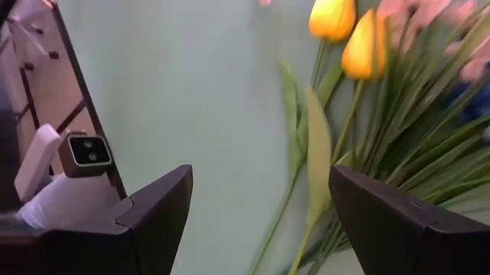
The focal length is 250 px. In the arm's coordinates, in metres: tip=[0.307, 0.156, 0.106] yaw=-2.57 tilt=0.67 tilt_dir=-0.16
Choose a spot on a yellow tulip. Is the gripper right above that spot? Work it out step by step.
Yellow tulip: pixel (357, 60)
Where the gripper would land: (320, 167)
Error right in the picture: about 0.030 m
Error up in the picture: about 0.075 m
Picture right, in the arm's axes = (cos(yaw), sin(yaw)) = (cos(-2.57), sin(-2.57)) = (-0.841, -0.541)
Picture up, in the arm's axes = (-sin(yaw), cos(yaw)) = (0.541, -0.841)
Move = error right * picture right + error up * picture up = 0.030 * (-0.841, -0.541) + 0.075 * (0.541, -0.841) = (0.015, -0.079) m
New position = tip + move = (0.307, 0.156) + (0.015, -0.079) = (0.322, 0.077) m
Distance to move = sqrt(0.015^2 + (-0.079)^2) = 0.080 m
Lined up (within 0.02 m)? 0.080 >= 0.02, so no
